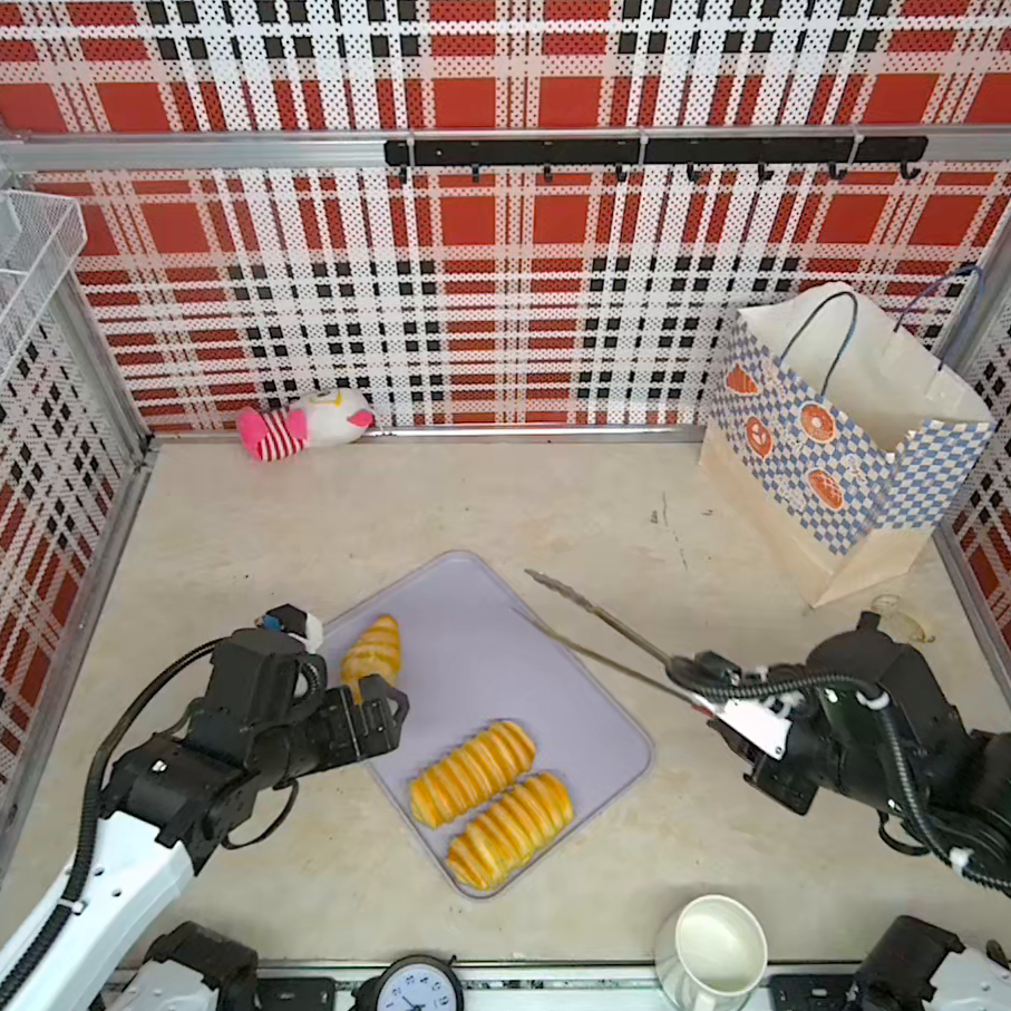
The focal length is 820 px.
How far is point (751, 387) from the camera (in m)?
0.993
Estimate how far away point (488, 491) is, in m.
1.185
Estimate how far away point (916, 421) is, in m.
0.863
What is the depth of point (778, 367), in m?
0.935
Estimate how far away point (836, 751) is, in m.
0.578
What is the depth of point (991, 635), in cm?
107.0
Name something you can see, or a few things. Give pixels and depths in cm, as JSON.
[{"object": "white mug", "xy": [711, 952], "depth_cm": 78.6}, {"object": "pink white plush toy", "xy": [268, 434], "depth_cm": 115.1}]
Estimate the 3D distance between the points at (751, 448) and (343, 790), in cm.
64.3
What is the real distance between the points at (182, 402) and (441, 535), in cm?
45.8
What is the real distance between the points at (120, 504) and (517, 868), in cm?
79.3
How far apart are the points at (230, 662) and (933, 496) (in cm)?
80.4
